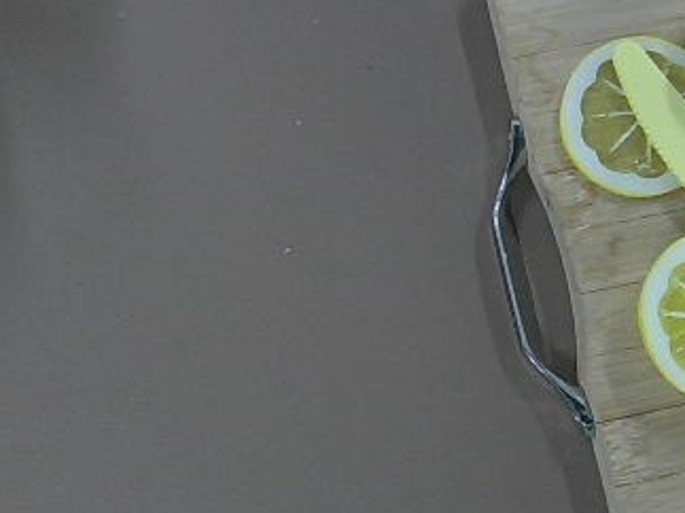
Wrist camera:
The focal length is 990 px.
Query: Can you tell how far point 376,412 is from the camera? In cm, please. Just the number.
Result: 35.5
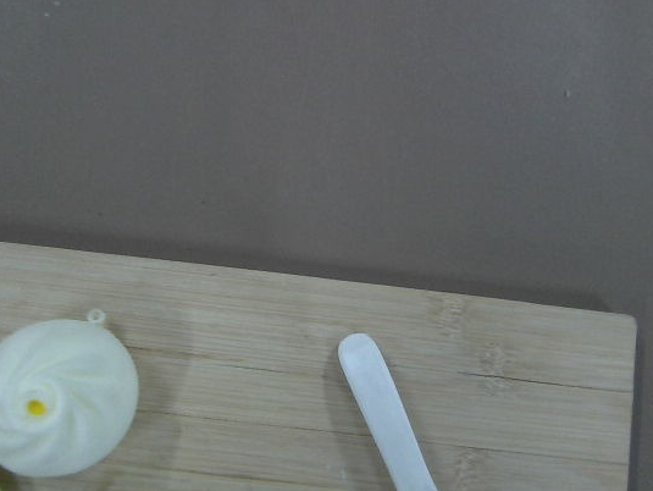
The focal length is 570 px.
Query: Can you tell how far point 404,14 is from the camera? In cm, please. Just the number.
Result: 27.6
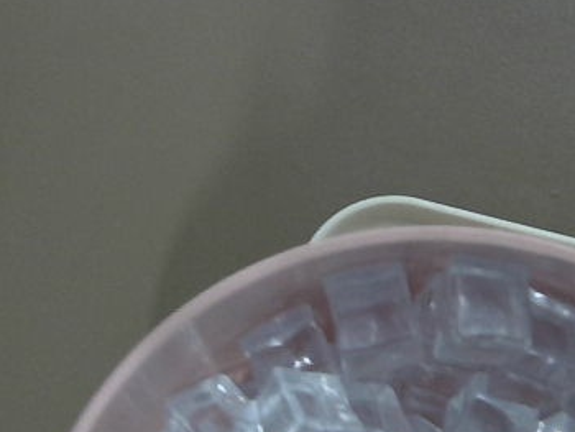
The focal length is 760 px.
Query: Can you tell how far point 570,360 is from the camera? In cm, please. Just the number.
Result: 19.1
